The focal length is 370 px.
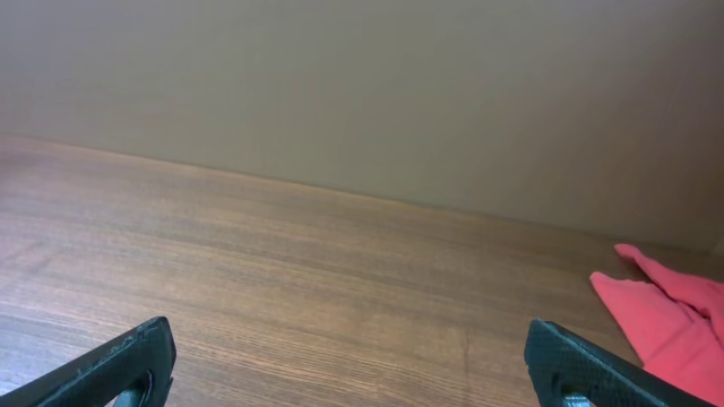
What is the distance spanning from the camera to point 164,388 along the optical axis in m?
0.090

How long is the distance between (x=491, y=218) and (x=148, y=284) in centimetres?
50.1

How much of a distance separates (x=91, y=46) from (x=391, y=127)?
511 millimetres

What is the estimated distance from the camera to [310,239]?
490mm

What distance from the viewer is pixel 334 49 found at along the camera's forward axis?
0.543m

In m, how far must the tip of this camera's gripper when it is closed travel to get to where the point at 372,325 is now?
0.280

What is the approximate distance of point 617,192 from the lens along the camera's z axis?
57.6cm

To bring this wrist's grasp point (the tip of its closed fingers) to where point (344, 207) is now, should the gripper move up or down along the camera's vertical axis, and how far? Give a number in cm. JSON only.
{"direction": "up", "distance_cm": 2.7}

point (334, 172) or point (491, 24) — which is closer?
point (491, 24)

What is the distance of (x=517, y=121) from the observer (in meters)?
0.550

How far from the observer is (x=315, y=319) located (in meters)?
0.358

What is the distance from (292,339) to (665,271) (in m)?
0.511

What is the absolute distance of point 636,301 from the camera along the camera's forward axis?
44.0 centimetres

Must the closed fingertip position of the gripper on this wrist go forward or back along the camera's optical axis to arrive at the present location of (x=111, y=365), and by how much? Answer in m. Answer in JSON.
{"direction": "back", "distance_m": 0.025}

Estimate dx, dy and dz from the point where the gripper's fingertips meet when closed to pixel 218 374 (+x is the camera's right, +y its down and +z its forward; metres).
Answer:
(-0.111, 0.103, 0.196)

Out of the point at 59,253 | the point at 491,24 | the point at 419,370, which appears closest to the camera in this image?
the point at 419,370

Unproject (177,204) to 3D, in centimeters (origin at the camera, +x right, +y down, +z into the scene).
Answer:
(-26.3, 0.2, 53.0)

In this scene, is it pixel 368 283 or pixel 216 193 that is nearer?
pixel 368 283

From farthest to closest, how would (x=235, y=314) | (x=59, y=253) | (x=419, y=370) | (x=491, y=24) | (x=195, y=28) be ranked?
1. (x=195, y=28)
2. (x=491, y=24)
3. (x=59, y=253)
4. (x=235, y=314)
5. (x=419, y=370)

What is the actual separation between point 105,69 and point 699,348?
88.7 cm

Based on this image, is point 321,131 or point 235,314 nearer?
point 235,314

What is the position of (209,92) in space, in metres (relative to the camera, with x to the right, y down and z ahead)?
(-0.245, -0.182, 0.602)

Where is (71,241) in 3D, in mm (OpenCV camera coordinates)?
(-335, 45, 424)

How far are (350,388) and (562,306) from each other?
276 millimetres

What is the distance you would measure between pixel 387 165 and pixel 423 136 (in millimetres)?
77

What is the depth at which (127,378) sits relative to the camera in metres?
0.075

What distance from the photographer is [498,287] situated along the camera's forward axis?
0.441 metres
